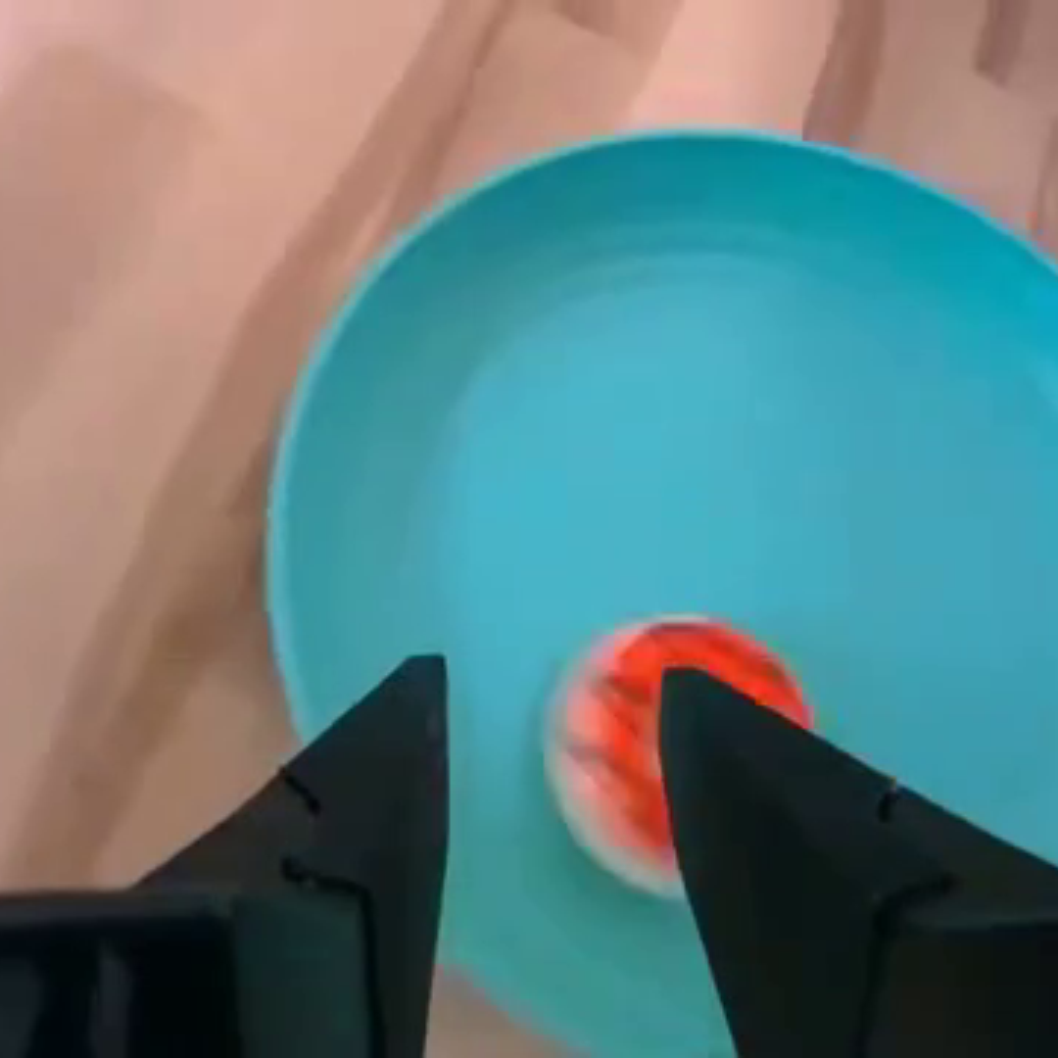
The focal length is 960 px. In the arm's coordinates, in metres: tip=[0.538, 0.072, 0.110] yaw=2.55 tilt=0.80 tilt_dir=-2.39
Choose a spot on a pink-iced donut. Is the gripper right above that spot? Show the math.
Pink-iced donut: pixel (618, 724)
Spot straight below the gripper: (445, 807)
Gap right in the image ≈ 0.024 m
Gap up in the image ≈ 0.010 m
Image right, in the arm's axes = (cos(yaw), sin(yaw)) = (cos(2.55), sin(2.55)) = (-0.830, 0.558)
Image up, in the arm's axes = (-sin(yaw), cos(yaw)) = (-0.558, -0.830)
Move = gap right * image right + gap up * image up = 0.024 * (-0.830, 0.558) + 0.010 * (-0.558, -0.830) = (-0.026, 0.005) m
Goal = tip + move = (0.538, 0.072) + (-0.026, 0.005) = (0.512, 0.077) m
Length of the move = sqrt((-0.026)^2 + 0.005^2) = 0.026 m
Lined up (within 0.02 m)? 0.026 >= 0.02, so no
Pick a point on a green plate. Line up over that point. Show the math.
Green plate: pixel (944, 442)
Spot straight below the gripper: (445, 807)
Gap right in the image ≈ 0.110 m
Gap up in the image ≈ 0.080 m
Image right, in the arm's axes = (cos(yaw), sin(yaw)) = (cos(2.55), sin(2.55)) = (-0.830, 0.558)
Image up, in the arm's axes = (-sin(yaw), cos(yaw)) = (-0.558, -0.830)
Move = gap right * image right + gap up * image up = 0.110 * (-0.830, 0.558) + 0.080 * (-0.558, -0.830) = (-0.136, -0.005) m
Goal = tip + move = (0.538, 0.072) + (-0.136, -0.005) = (0.402, 0.067) m
Length of the move = sqrt((-0.136)^2 + (-0.005)^2) = 0.136 m
Lined up to begin with (within 0.02 m)? 0.136 >= 0.02, so no
